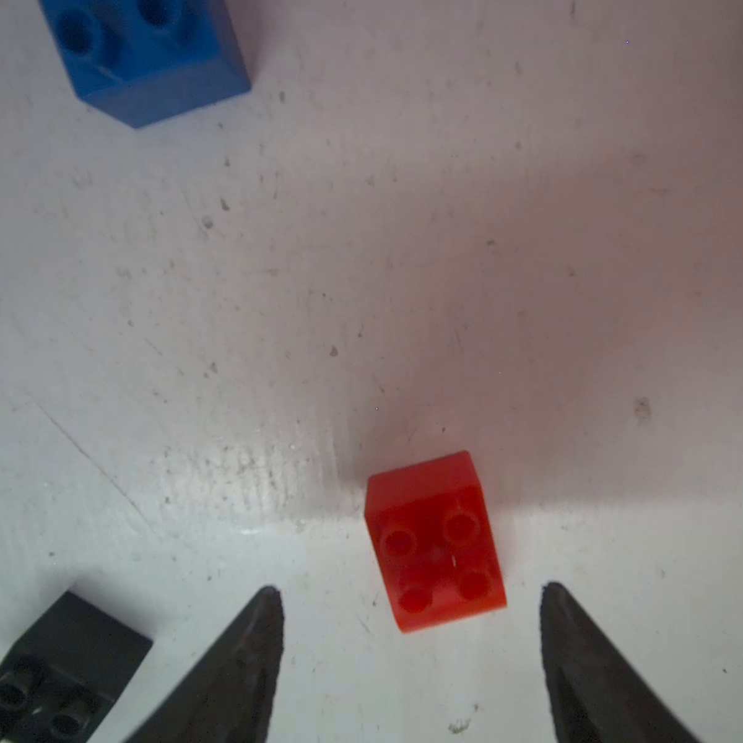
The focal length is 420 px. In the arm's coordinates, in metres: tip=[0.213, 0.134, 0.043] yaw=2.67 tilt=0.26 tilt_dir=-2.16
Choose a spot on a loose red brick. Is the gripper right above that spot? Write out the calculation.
Loose red brick: at (432, 540)
Where the gripper would land: (417, 564)
Offset right in the image: about 0.004 m
Offset up in the image: about 0.006 m
Image right, in the arm's axes = (cos(yaw), sin(yaw)) = (cos(2.67), sin(2.67)) = (-0.891, 0.454)
Image up, in the arm's axes = (-sin(yaw), cos(yaw)) = (-0.454, -0.891)
Move = offset right * image right + offset up * image up = 0.004 * (-0.891, 0.454) + 0.006 * (-0.454, -0.891) = (-0.006, -0.004) m
New position = tip + move = (0.213, 0.134) + (-0.006, -0.004) = (0.207, 0.130) m
Length of the move = sqrt((-0.006)^2 + (-0.004)^2) = 0.007 m
Lined up (within 0.02 m)? 0.007 < 0.02, so yes
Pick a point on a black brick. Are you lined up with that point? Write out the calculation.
Black brick: at (59, 669)
Where the gripper would land: (417, 564)
Offset right in the image: about -0.102 m
Offset up in the image: about -0.034 m
Image right, in the arm's axes = (cos(yaw), sin(yaw)) = (cos(2.67), sin(2.67)) = (-0.891, 0.454)
Image up, in the arm's axes = (-sin(yaw), cos(yaw)) = (-0.454, -0.891)
Move = offset right * image right + offset up * image up = -0.102 * (-0.891, 0.454) + (-0.034) * (-0.454, -0.891) = (0.106, -0.016) m
New position = tip + move = (0.213, 0.134) + (0.106, -0.016) = (0.319, 0.118) m
Length of the move = sqrt(0.106^2 + (-0.016)^2) = 0.107 m
Lined up (within 0.02 m)? 0.107 >= 0.02, so no
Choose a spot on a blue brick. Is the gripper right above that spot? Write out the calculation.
Blue brick: at (148, 57)
Where the gripper would land: (417, 564)
Offset right in the image: about -0.058 m
Offset up in the image: about 0.111 m
Image right, in the arm's axes = (cos(yaw), sin(yaw)) = (cos(2.67), sin(2.67)) = (-0.891, 0.454)
Image up, in the arm's axes = (-sin(yaw), cos(yaw)) = (-0.454, -0.891)
Move = offset right * image right + offset up * image up = -0.058 * (-0.891, 0.454) + 0.111 * (-0.454, -0.891) = (0.001, -0.125) m
New position = tip + move = (0.213, 0.134) + (0.001, -0.125) = (0.214, 0.009) m
Length of the move = sqrt(0.001^2 + (-0.125)^2) = 0.125 m
Lined up (within 0.02 m)? 0.125 >= 0.02, so no
